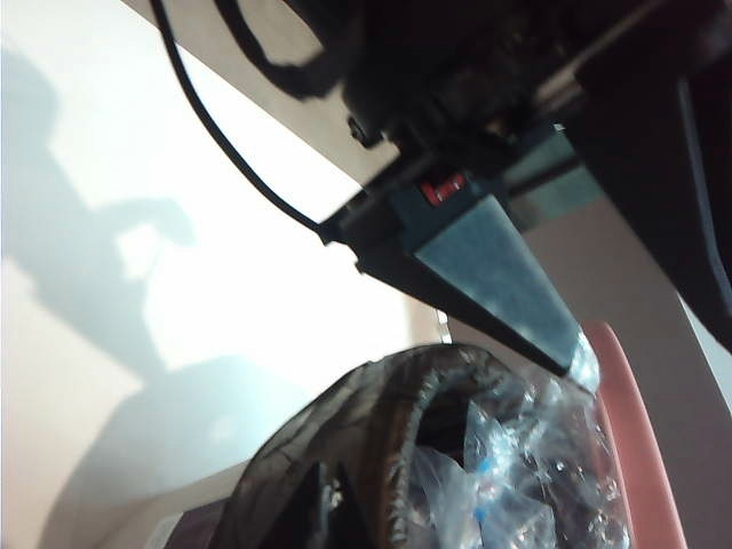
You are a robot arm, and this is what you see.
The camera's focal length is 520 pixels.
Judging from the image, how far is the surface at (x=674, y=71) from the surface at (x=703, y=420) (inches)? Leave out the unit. 25
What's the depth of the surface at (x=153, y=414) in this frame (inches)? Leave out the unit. 16
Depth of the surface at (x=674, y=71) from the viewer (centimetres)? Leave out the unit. 9
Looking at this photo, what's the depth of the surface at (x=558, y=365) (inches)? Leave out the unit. 6
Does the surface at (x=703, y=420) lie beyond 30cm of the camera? yes
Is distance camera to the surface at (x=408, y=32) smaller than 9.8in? yes
